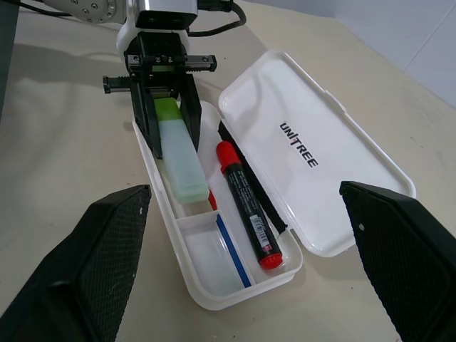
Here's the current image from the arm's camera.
The pale green marker near (186, 174) is the target. Which way does the lid have to move in the image to reach it, right or left?
=> left
camera frame: the location of the red marker near (268, 253) relative to the pale green marker near (186, 174), as left/right, up/down, forward/back distances? Answer in cm.
=> right: 6.3 cm, down: 5.8 cm and back: 1.6 cm
From what you can see, is the red marker near (268, 253) narrow enough to fit between fingers opened to 3 cm?
=> yes
